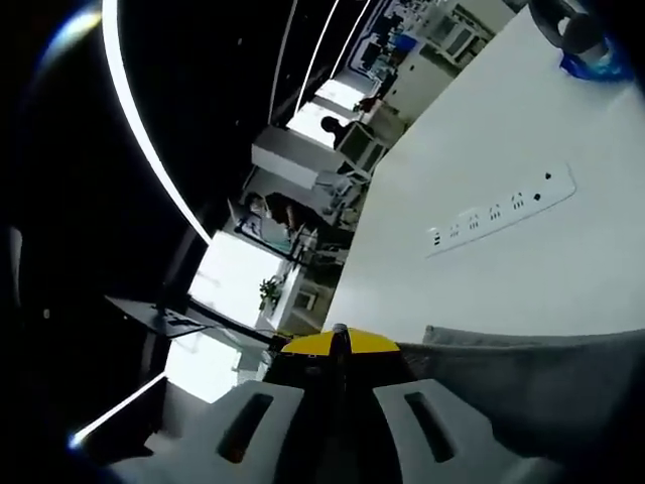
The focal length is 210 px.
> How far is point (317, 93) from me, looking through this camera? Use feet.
about 17.1 ft
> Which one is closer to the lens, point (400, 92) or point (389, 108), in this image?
point (400, 92)
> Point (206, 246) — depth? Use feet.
about 13.0 ft
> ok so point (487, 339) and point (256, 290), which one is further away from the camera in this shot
point (256, 290)
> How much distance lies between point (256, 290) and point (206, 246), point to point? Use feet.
about 4.8 ft
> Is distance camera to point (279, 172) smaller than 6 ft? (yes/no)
no
